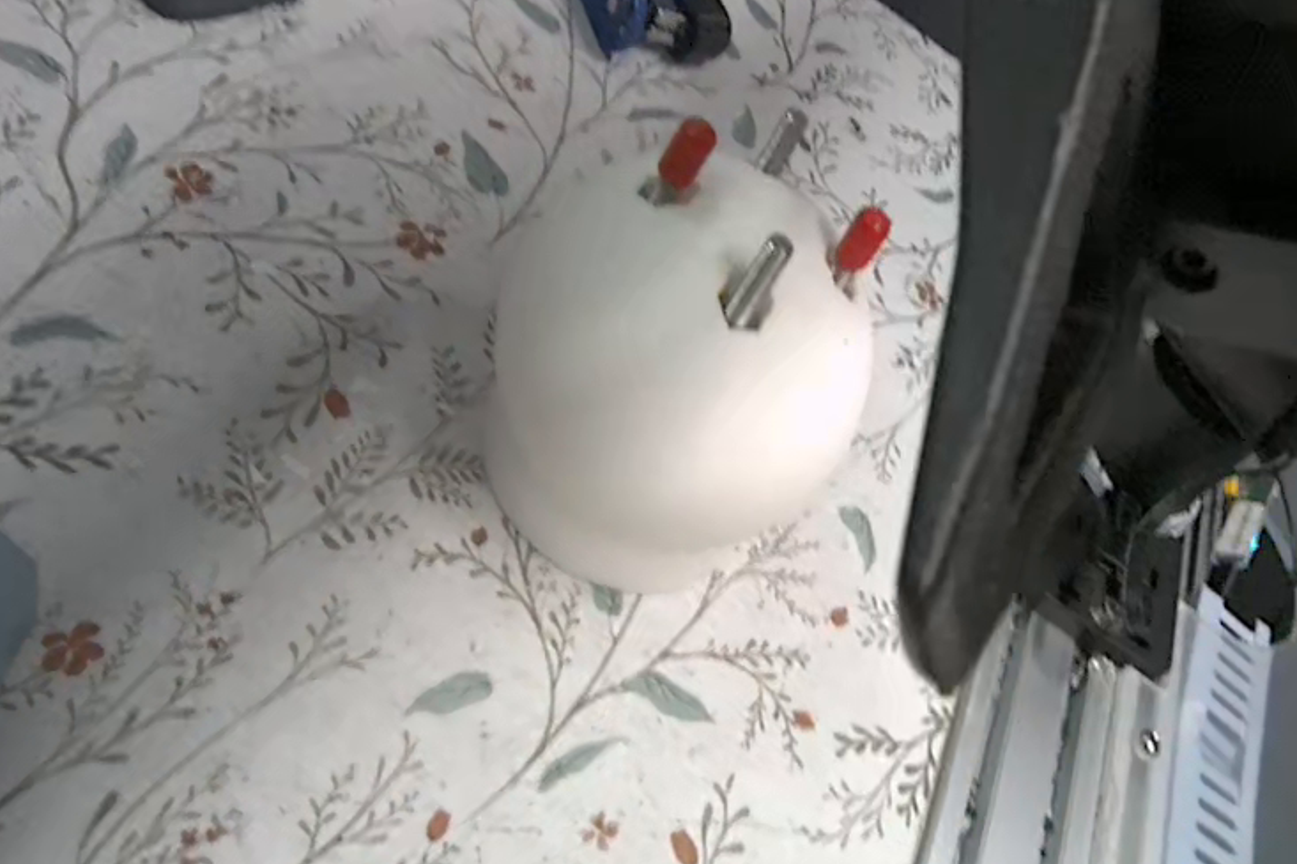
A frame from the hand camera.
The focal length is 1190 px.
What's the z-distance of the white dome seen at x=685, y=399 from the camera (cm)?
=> It's roughly 32.8 centimeters from the lens.
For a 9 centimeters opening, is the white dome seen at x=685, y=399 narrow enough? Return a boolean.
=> false
